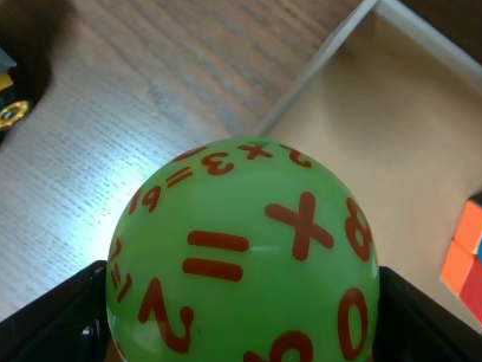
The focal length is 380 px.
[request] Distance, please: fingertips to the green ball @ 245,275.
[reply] Roughly 30 mm.
